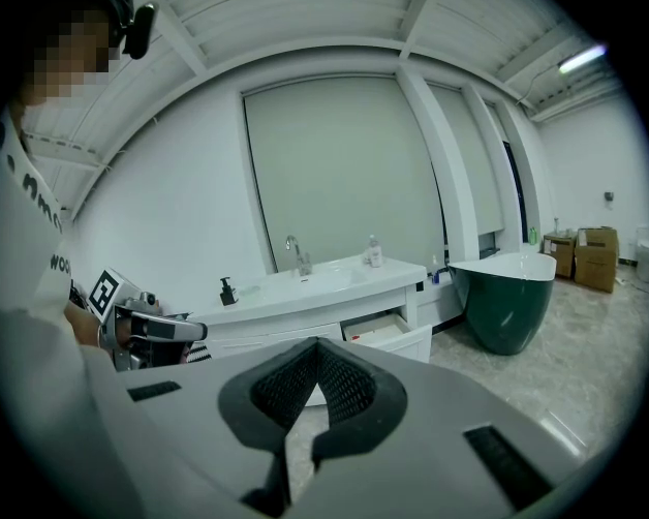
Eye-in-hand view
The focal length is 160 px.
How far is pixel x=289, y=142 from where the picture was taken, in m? 1.086 m
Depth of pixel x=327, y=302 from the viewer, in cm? 53.5 cm
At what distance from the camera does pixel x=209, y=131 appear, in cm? 87.2 cm
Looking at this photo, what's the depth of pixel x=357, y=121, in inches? 42.4 in
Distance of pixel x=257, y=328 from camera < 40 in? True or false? true
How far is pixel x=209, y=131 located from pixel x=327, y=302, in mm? 1544 mm
